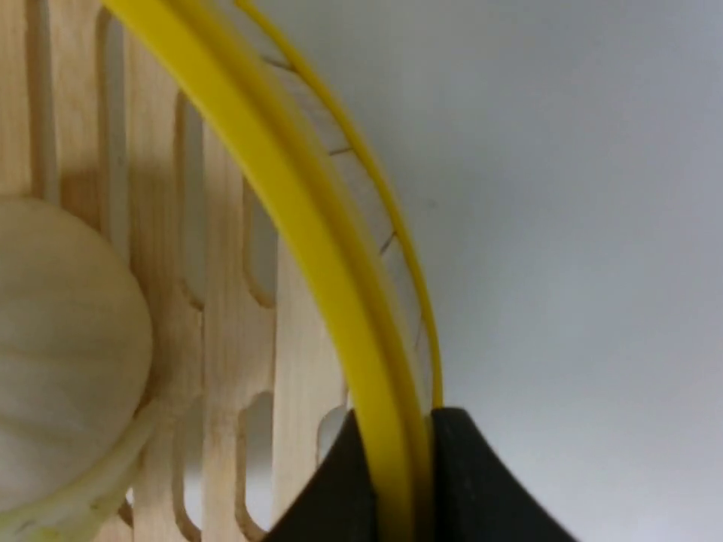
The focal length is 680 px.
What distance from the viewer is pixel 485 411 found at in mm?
212

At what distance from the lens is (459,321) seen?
7.97 inches

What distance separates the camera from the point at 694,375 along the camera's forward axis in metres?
0.20

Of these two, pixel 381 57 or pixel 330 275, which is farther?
pixel 381 57

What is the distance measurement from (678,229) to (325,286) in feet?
0.47

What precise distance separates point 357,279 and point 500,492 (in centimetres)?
3.4

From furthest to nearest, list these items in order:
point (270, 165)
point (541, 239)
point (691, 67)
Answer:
point (541, 239) → point (691, 67) → point (270, 165)

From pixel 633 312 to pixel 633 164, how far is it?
43 millimetres

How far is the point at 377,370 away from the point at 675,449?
0.17m

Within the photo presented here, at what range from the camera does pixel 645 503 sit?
214 millimetres

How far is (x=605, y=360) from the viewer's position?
20.0 centimetres

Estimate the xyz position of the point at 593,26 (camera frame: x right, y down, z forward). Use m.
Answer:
(0.058, -0.061, 0.170)

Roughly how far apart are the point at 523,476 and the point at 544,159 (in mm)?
101

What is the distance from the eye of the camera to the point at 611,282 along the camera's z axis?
0.19 meters

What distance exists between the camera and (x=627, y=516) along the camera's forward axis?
0.709ft

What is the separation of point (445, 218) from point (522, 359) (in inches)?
1.95

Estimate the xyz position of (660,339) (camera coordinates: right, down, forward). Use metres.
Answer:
(0.086, 0.020, 0.196)

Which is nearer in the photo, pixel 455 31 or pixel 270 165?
pixel 270 165

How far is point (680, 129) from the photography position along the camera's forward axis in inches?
6.90

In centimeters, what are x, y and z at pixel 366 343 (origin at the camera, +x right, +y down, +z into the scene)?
(0.1, 0.8, 7.6)

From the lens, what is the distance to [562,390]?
0.674 ft

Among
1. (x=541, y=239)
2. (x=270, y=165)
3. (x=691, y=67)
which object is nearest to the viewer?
(x=270, y=165)

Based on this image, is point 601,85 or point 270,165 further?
point 601,85
